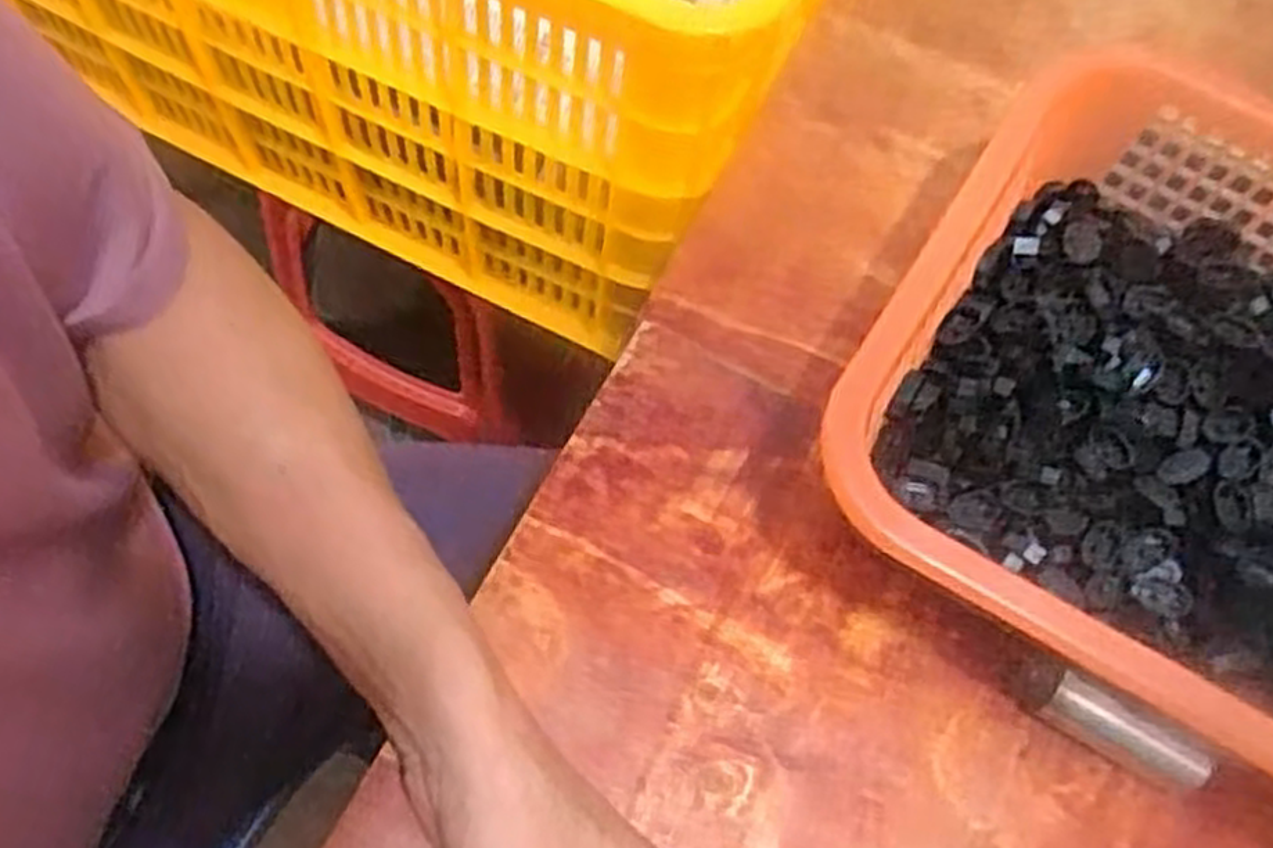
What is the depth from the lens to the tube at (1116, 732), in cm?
42.0
